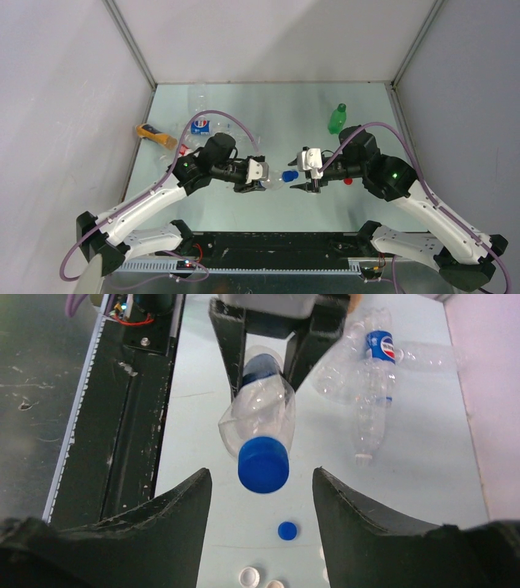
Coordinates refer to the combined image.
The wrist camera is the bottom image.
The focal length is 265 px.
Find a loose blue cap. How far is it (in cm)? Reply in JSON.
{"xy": [287, 530], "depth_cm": 43.6}
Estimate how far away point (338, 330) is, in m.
0.161
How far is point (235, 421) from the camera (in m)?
0.198
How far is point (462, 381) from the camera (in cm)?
69.6
